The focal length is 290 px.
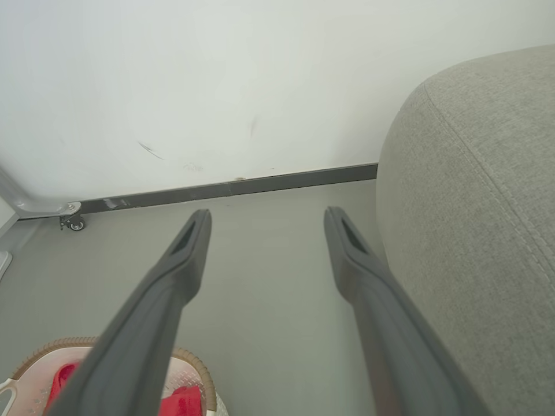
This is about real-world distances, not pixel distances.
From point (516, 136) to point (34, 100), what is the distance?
790 mm

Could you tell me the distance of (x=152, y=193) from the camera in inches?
29.29

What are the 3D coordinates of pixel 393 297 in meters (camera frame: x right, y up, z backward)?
(0.030, -0.023, -0.076)

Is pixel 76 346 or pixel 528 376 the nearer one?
pixel 528 376

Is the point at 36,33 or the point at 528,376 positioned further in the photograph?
the point at 36,33

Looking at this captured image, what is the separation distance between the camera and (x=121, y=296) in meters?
0.575

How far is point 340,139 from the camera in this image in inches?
24.50

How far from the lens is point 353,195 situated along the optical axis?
26.58 inches

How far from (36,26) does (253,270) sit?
1.969 ft

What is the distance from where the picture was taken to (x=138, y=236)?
693 millimetres

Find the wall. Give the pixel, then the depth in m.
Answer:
[171, 86], 0.542 m

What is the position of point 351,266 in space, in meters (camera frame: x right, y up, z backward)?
(0.022, -0.017, -0.088)

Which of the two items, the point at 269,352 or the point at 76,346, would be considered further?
the point at 269,352

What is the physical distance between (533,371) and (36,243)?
3.271ft

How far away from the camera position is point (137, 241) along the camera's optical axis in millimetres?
682

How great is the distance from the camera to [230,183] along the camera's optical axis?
716 millimetres

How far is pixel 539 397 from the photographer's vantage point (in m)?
0.144

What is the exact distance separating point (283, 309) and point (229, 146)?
36.0 centimetres
